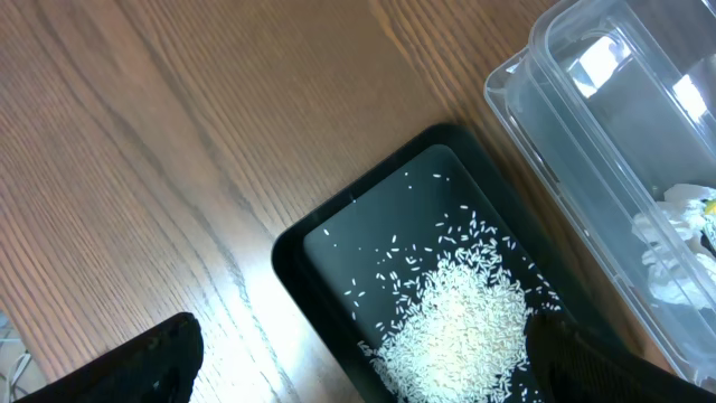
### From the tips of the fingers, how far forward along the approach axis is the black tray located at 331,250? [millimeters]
202 mm along the approach axis.

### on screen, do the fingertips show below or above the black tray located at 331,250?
The fingertips appear below the black tray located at 331,250 in the photo.

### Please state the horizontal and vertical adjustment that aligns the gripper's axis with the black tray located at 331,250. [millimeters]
Move the gripper 25 mm to the left and 109 mm down.

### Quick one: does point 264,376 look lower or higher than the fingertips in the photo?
Point 264,376 is lower in the photo.

